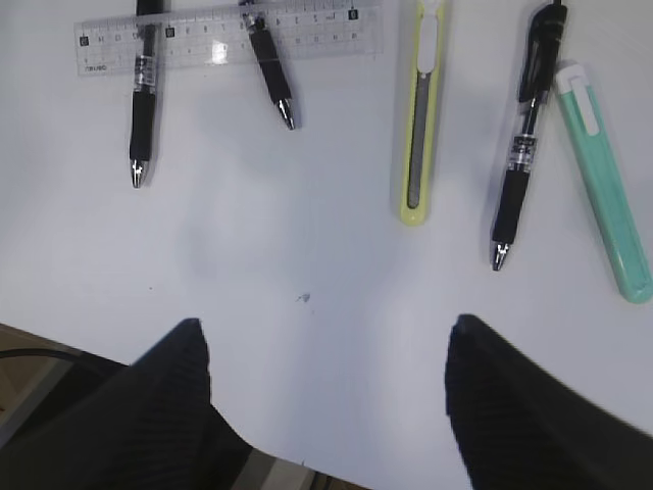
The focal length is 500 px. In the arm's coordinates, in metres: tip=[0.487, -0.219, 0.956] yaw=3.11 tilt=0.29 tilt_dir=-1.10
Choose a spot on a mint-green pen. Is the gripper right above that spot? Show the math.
Mint-green pen: at (604, 184)
Going straight down, the gripper lands at: (359, 222)
Gap right in the image ≈ 0.123 m
Gap up in the image ≈ 0.024 m
Image right, in the arm's axes = (cos(yaw), sin(yaw)) = (cos(3.11), sin(3.11)) = (-1.000, 0.032)
Image up, in the arm's axes = (-sin(yaw), cos(yaw)) = (-0.032, -1.000)
Move = gap right · image right + gap up · image up = 0.123 · (-1.000, 0.032) + 0.024 · (-0.032, -1.000) = (-0.124, -0.020) m
Goal = tip + move = (0.487, -0.219) + (-0.124, -0.020) = (0.363, -0.239) m
Length of the move = √((-0.124)² + (-0.020)²) = 0.126 m
Lined up (within 0.02 m)? 0.126 ≥ 0.02, so no
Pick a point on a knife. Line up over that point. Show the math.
Knife: at (420, 121)
Going straight down, the gripper lands at: (359, 222)
Gap right in the image ≈ 0.032 m
Gap up in the image ≈ 0.055 m
Image right, in the arm's axes = (cos(yaw), sin(yaw)) = (cos(3.11), sin(3.11)) = (-1.000, 0.032)
Image up, in the arm's axes = (-sin(yaw), cos(yaw)) = (-0.032, -1.000)
Move = gap right · image right + gap up · image up = 0.032 · (-1.000, 0.032) + 0.055 · (-0.032, -1.000) = (-0.034, -0.054) m
Goal = tip + move = (0.487, -0.219) + (-0.034, -0.054) = (0.453, -0.273) m
Length of the move = √((-0.034)² + (-0.054)²) = 0.064 m
Lined up already (within 0.02 m)? 0.064 ≥ 0.02, so no
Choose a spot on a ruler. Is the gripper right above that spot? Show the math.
Ruler: at (224, 35)
Going straight down, the gripper lands at: (359, 222)
Gap right in the image ≈ -0.074 m
Gap up in the image ≈ 0.102 m
Image right, in the arm's axes = (cos(yaw), sin(yaw)) = (cos(3.11), sin(3.11)) = (-1.000, 0.032)
Image up, in the arm's axes = (-sin(yaw), cos(yaw)) = (-0.032, -1.000)
Move = gap right · image right + gap up · image up = -0.074 · (-1.000, 0.032) + 0.102 · (-0.032, -1.000) = (0.071, -0.104) m
Goal = tip + move = (0.487, -0.219) + (0.071, -0.104) = (0.558, -0.323) m
Length of the move = √(0.071² + (-0.104)²) = 0.126 m
Lined up (within 0.02 m)? 0.126 ≥ 0.02, so no
